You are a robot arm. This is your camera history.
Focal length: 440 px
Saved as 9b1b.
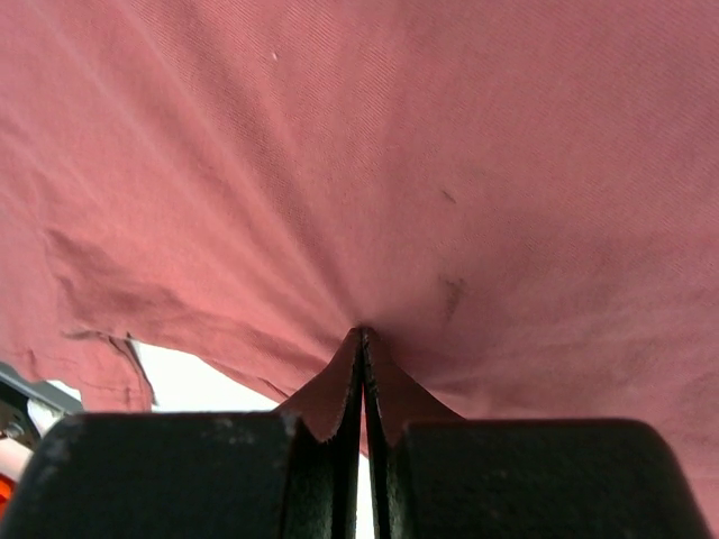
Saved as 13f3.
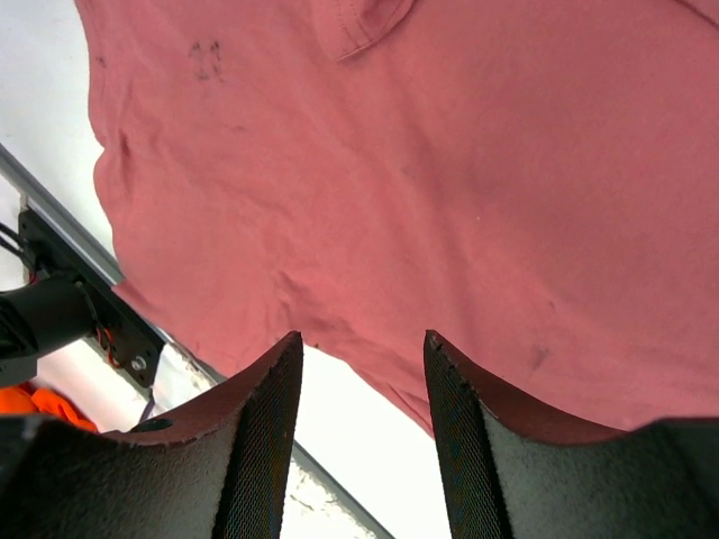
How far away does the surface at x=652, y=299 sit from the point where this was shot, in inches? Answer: about 7.2 inches
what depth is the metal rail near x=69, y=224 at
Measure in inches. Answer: about 16.2 inches
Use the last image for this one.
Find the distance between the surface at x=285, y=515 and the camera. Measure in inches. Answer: about 15.6 inches
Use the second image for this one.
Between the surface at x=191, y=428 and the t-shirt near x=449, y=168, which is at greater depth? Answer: the t-shirt near x=449, y=168
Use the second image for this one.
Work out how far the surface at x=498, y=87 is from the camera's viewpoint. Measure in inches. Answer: about 7.1 inches
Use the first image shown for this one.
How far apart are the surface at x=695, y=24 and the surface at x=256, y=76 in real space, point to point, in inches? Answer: about 3.5 inches
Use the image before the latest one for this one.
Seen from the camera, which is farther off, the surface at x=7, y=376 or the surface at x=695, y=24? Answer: the surface at x=7, y=376
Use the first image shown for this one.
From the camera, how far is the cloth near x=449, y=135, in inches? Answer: about 3.9 inches
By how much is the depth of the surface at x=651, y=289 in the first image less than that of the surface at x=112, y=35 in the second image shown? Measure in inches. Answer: 6.8 inches
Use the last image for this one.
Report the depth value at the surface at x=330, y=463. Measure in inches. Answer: about 13.5 inches
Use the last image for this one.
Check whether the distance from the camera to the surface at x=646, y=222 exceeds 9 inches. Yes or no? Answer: no
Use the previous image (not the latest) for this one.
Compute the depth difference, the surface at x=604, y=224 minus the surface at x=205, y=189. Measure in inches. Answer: about -1.5 inches
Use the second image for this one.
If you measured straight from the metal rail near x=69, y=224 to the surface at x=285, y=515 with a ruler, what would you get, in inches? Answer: about 13.3 inches
